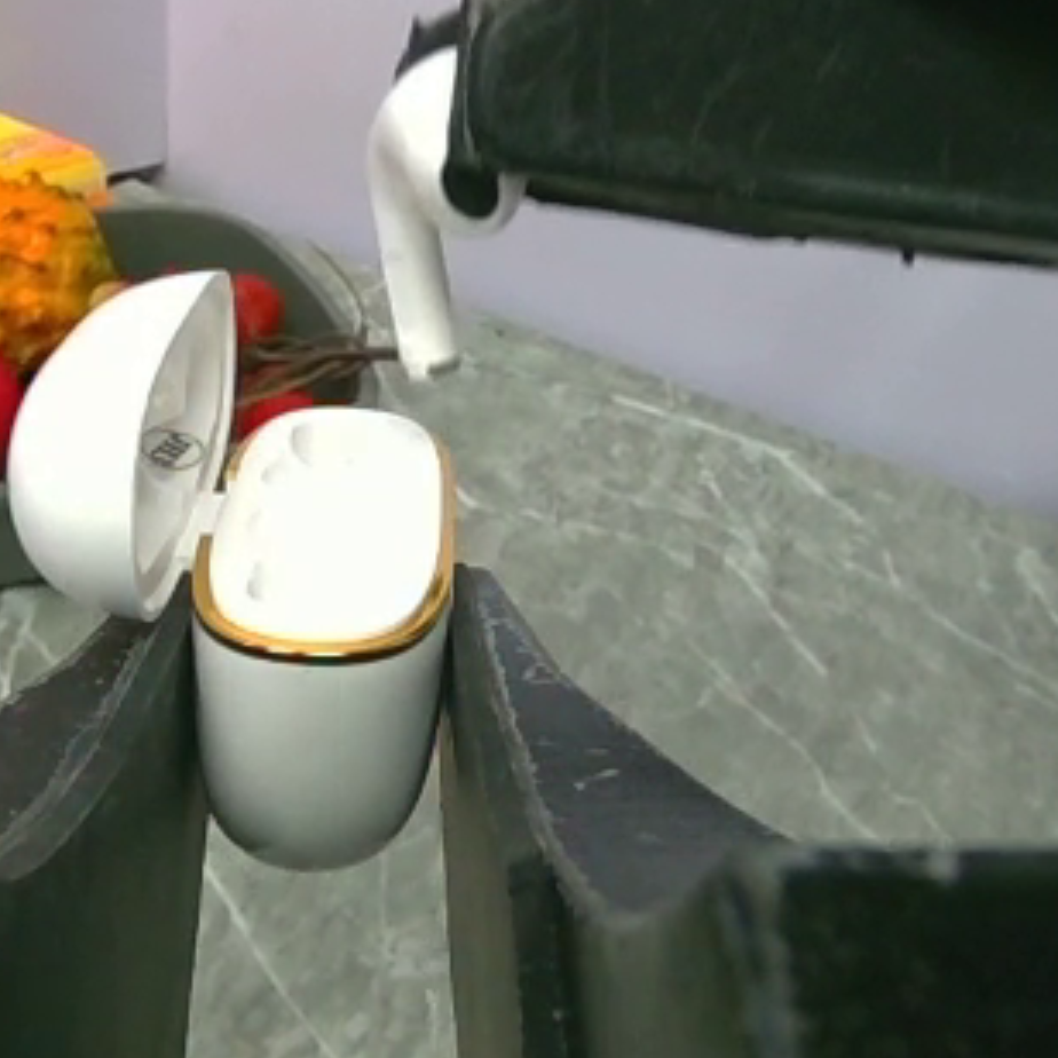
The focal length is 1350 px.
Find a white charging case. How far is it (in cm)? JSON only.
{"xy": [314, 561], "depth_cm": 11.8}
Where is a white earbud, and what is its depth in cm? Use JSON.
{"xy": [407, 152], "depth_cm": 11.9}
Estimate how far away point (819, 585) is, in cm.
62.2
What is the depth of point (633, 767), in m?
0.090
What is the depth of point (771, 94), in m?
0.120
